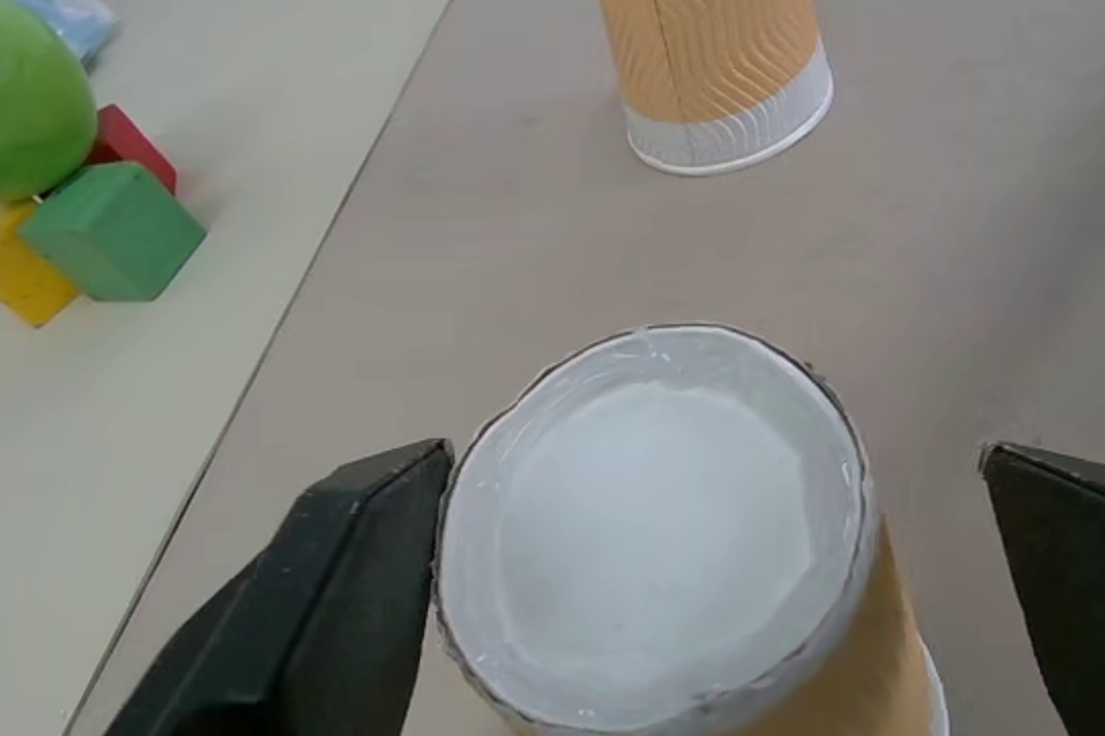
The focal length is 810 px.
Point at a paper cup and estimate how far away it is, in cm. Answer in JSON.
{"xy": [710, 17], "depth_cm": 22.7}
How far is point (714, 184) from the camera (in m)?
0.259
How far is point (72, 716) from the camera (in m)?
0.212
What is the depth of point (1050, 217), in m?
0.208
